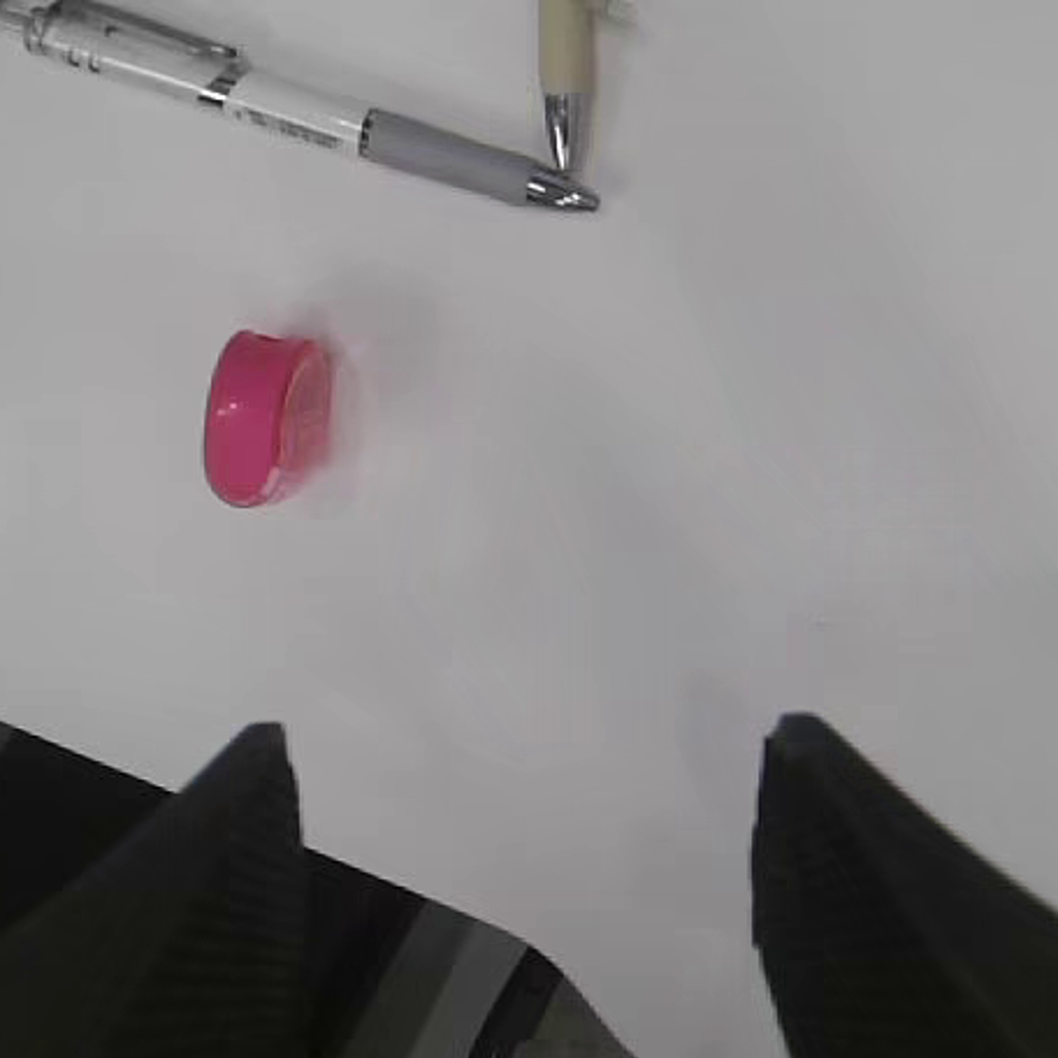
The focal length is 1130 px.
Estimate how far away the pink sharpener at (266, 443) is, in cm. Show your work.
Actual size: about 3.9 cm
Edge pixels: (260, 504), (277, 338)
Apparent size = sqrt((277 - 260)^2 + (504 - 338)^2) = 167 px
Distance from the camera = focal length * actual size / apparent size = 1130 * 3.9 / 167 = 26.4 cm
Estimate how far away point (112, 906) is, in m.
0.08
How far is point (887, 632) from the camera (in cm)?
28.6
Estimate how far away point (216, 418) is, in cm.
26.0
